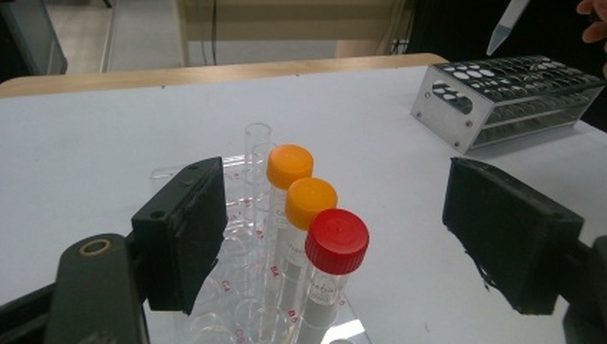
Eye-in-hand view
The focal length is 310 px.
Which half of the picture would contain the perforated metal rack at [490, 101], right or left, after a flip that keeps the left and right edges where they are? right
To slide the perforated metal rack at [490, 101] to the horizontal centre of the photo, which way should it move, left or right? left
